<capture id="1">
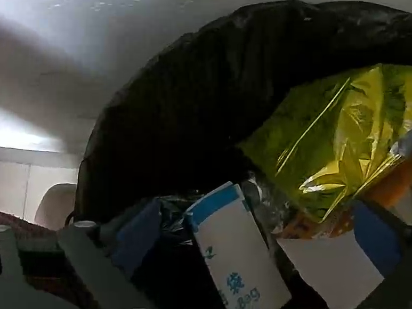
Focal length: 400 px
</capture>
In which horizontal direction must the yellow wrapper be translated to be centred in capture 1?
left

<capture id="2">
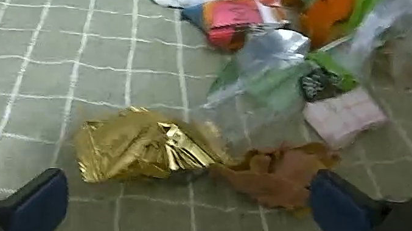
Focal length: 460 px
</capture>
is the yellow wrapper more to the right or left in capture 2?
left

